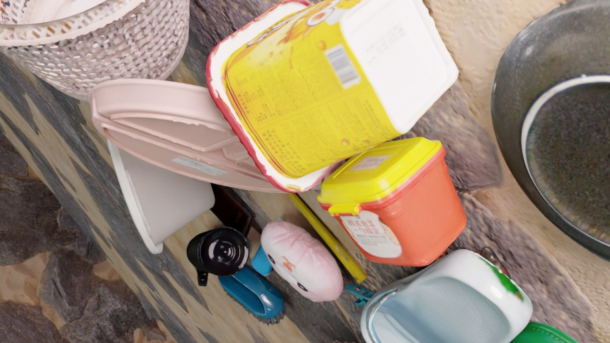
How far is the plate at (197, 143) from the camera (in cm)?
54.4
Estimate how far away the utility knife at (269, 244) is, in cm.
83.4
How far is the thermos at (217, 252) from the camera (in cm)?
93.7
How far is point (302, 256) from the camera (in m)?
0.72
